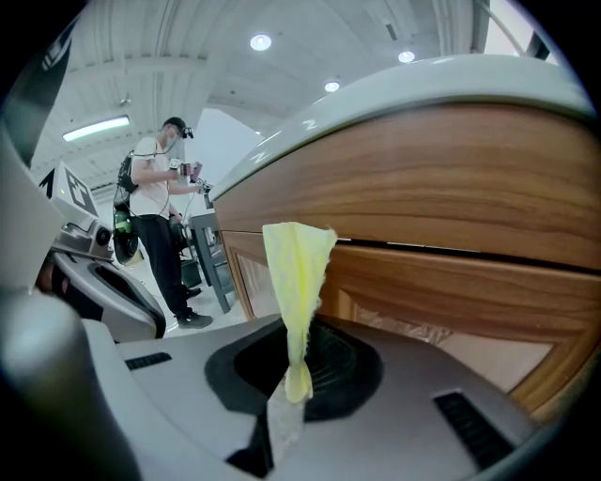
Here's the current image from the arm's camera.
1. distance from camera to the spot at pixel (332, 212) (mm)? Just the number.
98
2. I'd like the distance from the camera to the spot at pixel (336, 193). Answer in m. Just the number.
0.091
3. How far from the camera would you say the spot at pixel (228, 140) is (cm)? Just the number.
296.5
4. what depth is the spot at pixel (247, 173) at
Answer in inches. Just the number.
6.4
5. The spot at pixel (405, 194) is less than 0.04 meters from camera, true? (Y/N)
N
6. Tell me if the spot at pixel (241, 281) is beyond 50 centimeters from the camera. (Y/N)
N
